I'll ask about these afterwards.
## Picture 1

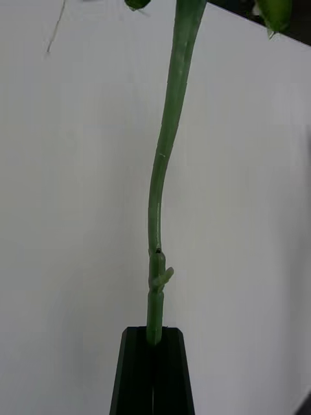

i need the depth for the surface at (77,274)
9.7 in.

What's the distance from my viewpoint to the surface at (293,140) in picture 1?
20.1 in.

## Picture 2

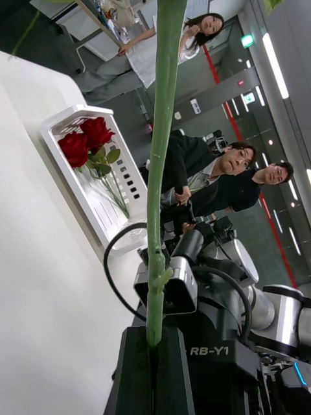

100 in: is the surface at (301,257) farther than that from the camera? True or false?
True.

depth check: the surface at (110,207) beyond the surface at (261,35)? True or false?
False.

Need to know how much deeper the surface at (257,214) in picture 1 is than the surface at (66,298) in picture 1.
7.3 in.

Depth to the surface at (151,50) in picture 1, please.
12.3 in.

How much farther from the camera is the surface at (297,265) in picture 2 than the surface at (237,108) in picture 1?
184.8 in.

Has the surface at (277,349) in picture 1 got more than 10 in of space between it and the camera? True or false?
True.

